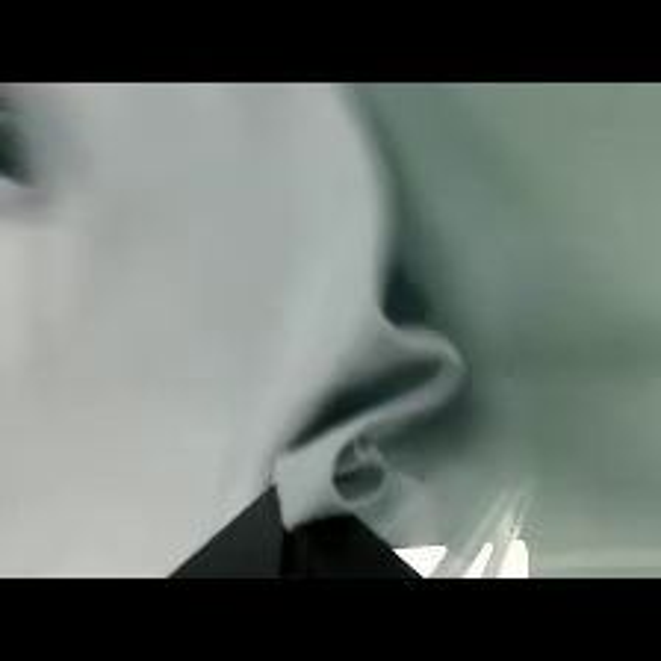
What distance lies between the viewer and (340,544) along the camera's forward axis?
146 millimetres

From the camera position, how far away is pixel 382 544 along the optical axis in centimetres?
14.7

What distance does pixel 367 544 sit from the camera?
14.6 centimetres
